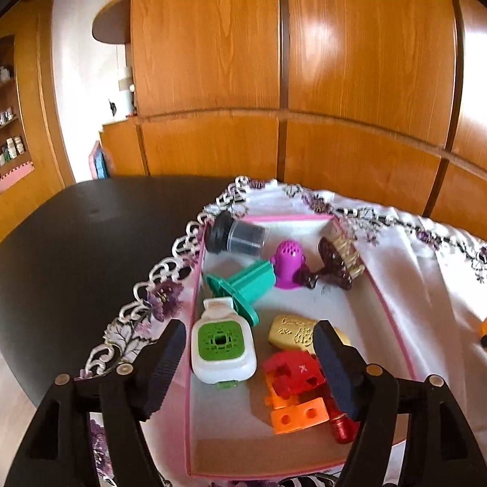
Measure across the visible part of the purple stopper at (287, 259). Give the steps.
Actual size ≈ 5.6 cm
Opposite edges: (284, 241), (293, 288)
Apparent size = sqrt((293 - 284)^2 + (288 - 241)^2) = 48 px
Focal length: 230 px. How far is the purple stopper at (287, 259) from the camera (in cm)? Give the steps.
Distance from the camera = focal length * actual size / apparent size = 230 * 5.6 / 48 = 26.8 cm
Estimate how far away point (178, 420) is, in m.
0.154
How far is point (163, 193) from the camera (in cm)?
47.5
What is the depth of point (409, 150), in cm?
36.4
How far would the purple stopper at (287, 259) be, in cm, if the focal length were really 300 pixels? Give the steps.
Distance from the camera = focal length * actual size / apparent size = 300 * 5.6 / 48 = 35.0 cm
